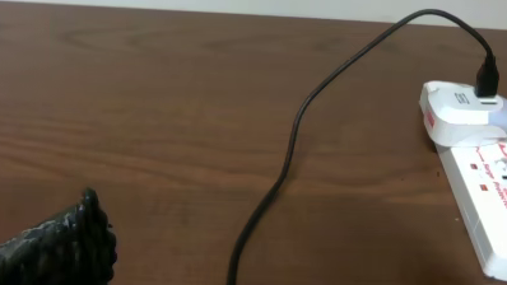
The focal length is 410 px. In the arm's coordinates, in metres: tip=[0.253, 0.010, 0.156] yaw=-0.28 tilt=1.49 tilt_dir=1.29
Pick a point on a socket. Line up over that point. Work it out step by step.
Socket: pixel (482, 190)
Spot straight below the gripper: below the picture
Offset right in the picture ≈ 0.130 m
Offset up in the picture ≈ 0.158 m
Picture right, in the arm's axes = (cos(yaw), sin(yaw)) = (cos(-0.28), sin(-0.28)) = (0.961, -0.276)
Picture up, in the arm's axes = (-sin(yaw), cos(yaw)) = (0.276, 0.961)
Move = offset right × picture right + offset up × picture up = 0.130 × (0.961, -0.276) + 0.158 × (0.276, 0.961) = (0.169, 0.116) m
Target = tip + move = (0.253, 0.010) + (0.169, 0.116) = (0.422, 0.126) m
Distance to move = √(0.169² + 0.116²) = 0.205 m
Lined up already (within 0.02 m)? 0.205 ≥ 0.02, so no
